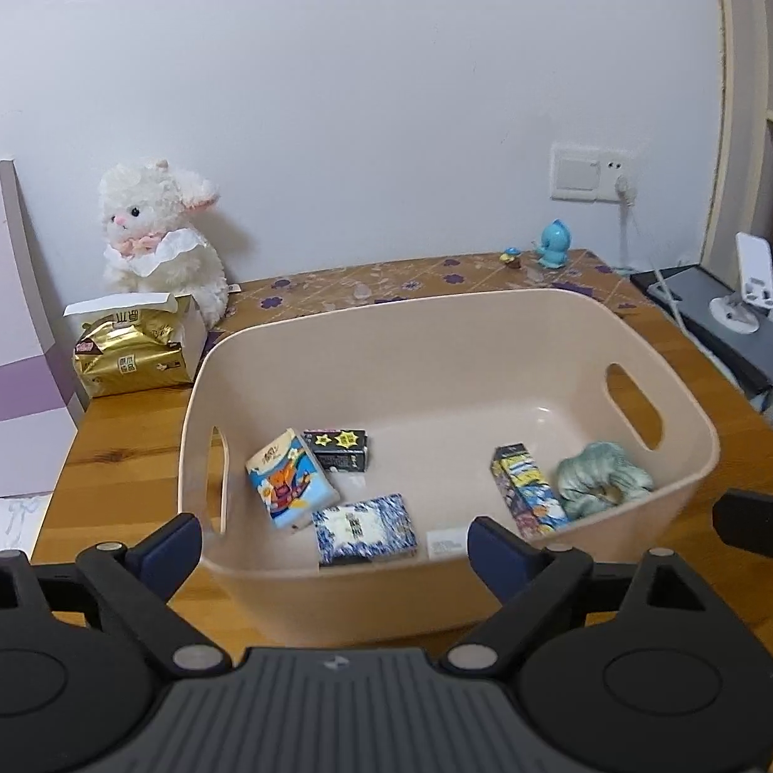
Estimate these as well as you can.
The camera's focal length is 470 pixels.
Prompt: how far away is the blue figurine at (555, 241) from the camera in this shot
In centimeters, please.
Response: It's roughly 58.8 centimeters from the lens.

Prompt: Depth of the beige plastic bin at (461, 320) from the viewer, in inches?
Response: The depth is 13.4 inches.

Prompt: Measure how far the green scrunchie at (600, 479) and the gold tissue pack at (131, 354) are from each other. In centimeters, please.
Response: It comes to 44.7 centimeters.

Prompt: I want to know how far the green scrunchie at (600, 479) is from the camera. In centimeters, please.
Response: About 27.5 centimeters from the camera.

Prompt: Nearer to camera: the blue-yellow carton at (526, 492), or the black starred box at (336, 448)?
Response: It looks like the blue-yellow carton is nearer.

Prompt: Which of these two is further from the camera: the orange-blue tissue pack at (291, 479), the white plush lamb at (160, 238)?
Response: The white plush lamb sits farther back.

